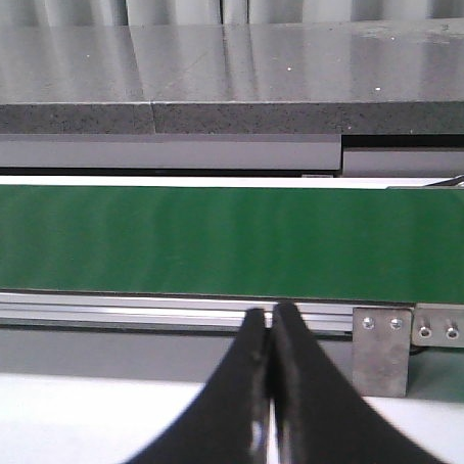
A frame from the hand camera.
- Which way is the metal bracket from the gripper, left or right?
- Right.
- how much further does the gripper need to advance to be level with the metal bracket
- Approximately 15.3 centimeters.
